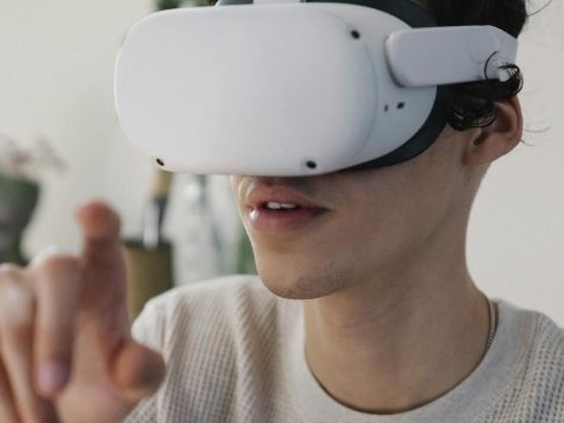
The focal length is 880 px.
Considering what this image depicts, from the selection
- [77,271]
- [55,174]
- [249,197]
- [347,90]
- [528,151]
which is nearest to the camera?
[77,271]

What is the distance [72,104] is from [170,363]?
4.11 ft

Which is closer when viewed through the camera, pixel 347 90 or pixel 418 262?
pixel 347 90

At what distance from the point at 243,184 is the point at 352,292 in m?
0.16

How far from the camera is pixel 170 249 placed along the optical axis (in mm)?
1683

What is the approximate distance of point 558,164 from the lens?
45.4 inches

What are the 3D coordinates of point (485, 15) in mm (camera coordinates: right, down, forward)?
(209, -200, 888)

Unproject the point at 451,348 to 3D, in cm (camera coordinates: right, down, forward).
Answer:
(17, 14, 89)

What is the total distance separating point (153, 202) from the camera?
1708mm

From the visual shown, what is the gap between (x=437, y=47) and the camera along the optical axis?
749 mm

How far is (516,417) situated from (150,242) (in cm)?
101

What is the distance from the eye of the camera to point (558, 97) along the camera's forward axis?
1142 mm

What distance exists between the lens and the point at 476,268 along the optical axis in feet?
4.11

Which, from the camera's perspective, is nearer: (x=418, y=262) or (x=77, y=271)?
(x=77, y=271)

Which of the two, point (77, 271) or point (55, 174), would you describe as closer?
point (77, 271)

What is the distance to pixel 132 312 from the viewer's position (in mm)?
1652

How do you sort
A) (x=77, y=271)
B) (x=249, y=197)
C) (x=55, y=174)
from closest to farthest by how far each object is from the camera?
(x=77, y=271) → (x=249, y=197) → (x=55, y=174)

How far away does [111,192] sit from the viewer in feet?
6.90

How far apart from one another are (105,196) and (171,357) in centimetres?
121

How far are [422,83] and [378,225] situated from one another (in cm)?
15

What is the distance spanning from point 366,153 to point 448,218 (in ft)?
0.70

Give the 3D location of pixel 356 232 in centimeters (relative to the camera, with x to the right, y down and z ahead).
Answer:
(7, 2, 80)

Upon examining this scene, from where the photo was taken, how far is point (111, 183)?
6.88 feet
